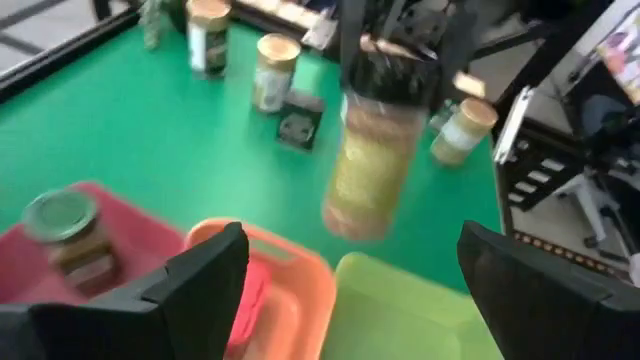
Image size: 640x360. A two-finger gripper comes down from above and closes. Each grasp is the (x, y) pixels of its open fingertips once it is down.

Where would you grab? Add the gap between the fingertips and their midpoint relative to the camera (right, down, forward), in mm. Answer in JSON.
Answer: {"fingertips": [[447, 111], [489, 140]], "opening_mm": 80, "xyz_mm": [234, -93, 521]}

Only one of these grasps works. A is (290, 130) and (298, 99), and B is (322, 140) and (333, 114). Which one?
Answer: A

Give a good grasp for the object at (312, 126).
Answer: [[272, 107], [328, 128]]

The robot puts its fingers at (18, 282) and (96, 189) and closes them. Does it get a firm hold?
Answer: Yes

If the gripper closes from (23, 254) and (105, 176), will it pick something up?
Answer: Yes

